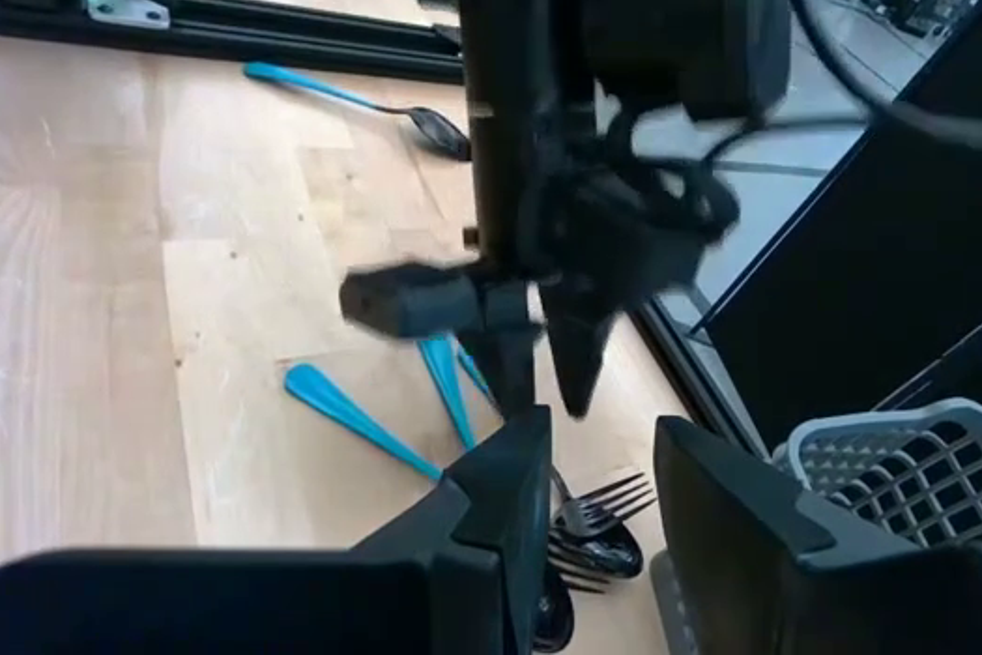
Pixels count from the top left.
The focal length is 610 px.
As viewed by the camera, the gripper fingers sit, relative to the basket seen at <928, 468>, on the left.
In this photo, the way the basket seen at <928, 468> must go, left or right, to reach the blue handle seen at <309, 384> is left.
